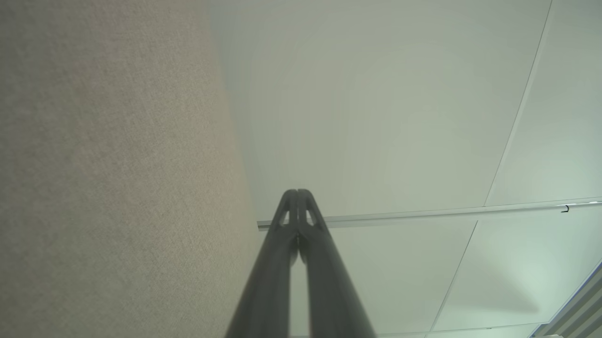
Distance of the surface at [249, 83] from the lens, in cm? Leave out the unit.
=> 74.2
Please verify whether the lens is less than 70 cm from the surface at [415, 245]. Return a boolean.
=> false
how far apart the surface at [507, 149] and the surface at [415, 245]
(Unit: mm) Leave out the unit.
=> 503
